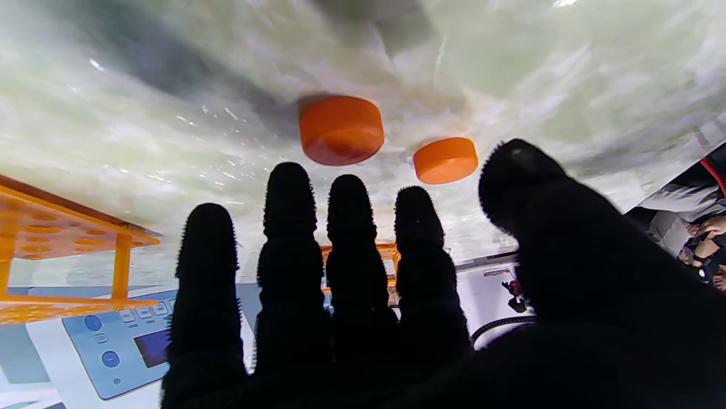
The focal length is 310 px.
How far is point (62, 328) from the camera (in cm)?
49.4
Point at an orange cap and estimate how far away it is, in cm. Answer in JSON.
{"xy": [341, 124], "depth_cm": 11.4}
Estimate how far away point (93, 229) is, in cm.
18.9
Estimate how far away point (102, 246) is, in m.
0.23
